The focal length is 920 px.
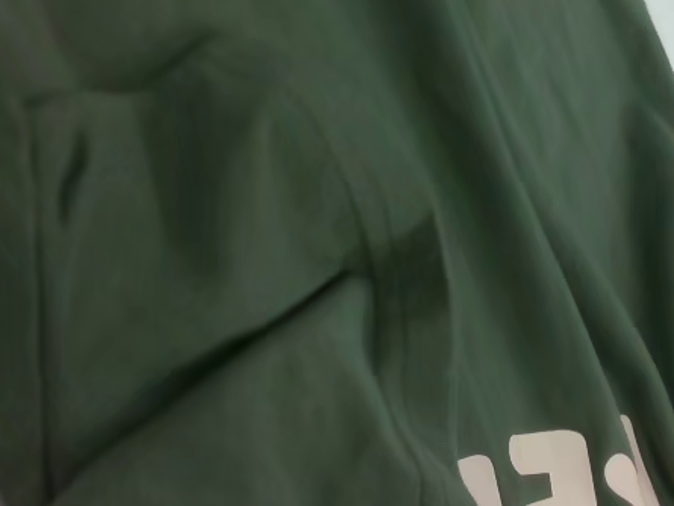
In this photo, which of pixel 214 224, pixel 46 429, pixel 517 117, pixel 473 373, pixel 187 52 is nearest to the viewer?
pixel 46 429

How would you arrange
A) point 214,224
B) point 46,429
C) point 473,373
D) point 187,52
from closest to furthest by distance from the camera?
point 46,429 < point 214,224 < point 187,52 < point 473,373

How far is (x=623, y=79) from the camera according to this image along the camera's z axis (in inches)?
16.28

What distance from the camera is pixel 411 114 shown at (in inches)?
10.60

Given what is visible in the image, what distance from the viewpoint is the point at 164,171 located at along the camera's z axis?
179 millimetres

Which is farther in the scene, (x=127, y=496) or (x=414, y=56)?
(x=414, y=56)

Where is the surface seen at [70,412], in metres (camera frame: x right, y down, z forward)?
(-0.042, 0.025, 0.146)

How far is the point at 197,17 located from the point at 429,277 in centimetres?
8.2

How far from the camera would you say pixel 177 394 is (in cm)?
16.0

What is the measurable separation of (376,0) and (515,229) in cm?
7.9

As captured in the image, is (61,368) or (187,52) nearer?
(61,368)

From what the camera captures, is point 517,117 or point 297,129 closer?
point 297,129

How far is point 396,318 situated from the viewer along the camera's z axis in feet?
0.73

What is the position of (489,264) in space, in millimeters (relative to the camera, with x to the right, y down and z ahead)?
(46, 3, 275)

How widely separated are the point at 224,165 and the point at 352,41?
8.7 cm

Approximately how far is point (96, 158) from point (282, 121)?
49 mm

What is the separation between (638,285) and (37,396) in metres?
0.27

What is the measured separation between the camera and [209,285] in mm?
172

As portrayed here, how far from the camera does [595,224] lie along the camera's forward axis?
1.146ft

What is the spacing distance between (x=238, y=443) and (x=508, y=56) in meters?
0.21

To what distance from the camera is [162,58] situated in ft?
0.66

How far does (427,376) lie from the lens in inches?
8.57

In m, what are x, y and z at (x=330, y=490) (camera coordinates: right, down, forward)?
(-0.001, 0.046, 0.179)
